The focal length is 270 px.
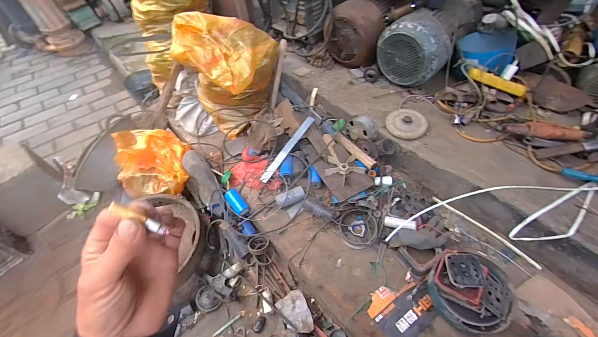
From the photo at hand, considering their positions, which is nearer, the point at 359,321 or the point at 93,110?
the point at 359,321

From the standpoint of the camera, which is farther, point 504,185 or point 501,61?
point 501,61

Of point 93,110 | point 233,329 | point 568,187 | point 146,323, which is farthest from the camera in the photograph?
point 93,110

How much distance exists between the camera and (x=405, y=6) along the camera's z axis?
3.678ft

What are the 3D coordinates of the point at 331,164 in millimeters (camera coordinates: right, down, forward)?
(123, -14, 1041)

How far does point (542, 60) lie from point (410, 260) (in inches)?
35.45

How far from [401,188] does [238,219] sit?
633mm

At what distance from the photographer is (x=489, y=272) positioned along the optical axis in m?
0.71

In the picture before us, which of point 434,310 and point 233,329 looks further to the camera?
point 233,329

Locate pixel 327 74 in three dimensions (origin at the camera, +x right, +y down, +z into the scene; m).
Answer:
(0.135, -0.446, 1.297)

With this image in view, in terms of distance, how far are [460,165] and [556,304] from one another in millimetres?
433

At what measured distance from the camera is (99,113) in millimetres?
1833

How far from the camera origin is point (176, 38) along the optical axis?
0.96 m

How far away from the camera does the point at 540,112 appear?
3.311 ft

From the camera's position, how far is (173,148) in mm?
1144

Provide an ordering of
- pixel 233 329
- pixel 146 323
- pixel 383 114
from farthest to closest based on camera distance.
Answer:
pixel 383 114, pixel 233 329, pixel 146 323

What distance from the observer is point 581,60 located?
1.03 meters

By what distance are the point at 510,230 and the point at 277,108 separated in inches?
35.69

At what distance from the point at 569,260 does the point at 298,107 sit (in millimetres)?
1026

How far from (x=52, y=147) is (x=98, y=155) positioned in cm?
71.6

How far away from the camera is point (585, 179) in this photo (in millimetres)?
756

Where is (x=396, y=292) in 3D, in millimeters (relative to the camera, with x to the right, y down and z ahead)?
(283, 360, 794)

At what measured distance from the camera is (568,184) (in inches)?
30.57
